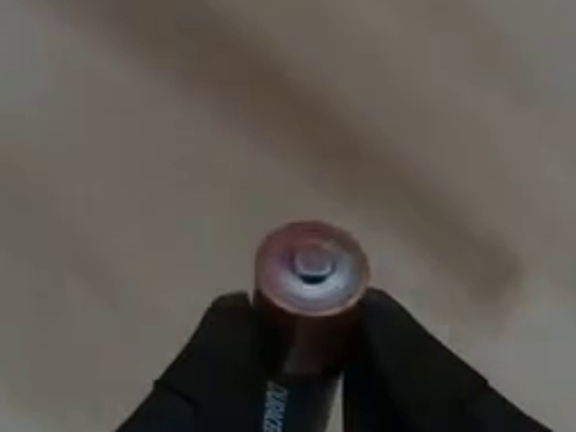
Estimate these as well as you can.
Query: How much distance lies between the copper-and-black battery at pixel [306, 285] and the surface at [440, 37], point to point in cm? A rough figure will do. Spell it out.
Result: seven centimetres
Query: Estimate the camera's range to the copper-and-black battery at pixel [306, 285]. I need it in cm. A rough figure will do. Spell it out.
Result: nine centimetres
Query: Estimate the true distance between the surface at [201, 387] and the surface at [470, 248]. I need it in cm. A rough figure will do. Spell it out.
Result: nine centimetres
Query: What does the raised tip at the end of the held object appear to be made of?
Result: It appears to be made of metal.
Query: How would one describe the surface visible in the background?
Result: It is a blurred, pale beige-grey surface with darker brownish streaks.
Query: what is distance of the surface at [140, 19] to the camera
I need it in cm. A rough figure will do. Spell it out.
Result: thirteen centimetres
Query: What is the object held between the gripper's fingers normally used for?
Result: It is normally used to supply electrical power to portable devices.
